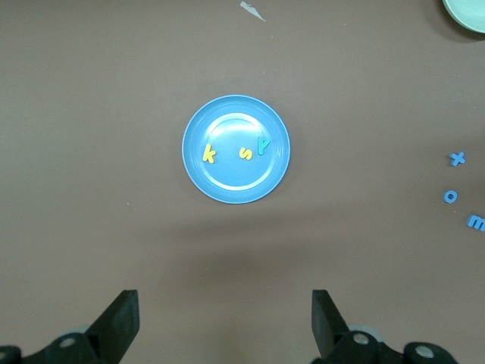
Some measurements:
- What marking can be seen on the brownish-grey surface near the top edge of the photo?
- There is a small, pale, pointed mark or scrap on the surface.
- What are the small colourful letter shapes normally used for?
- They are normally used for learning the alphabet and spelling words.
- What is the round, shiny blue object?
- A plate
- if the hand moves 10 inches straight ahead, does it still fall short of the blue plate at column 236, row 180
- yes
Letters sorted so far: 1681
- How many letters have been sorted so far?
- So far, 1681 letters have been sorted.
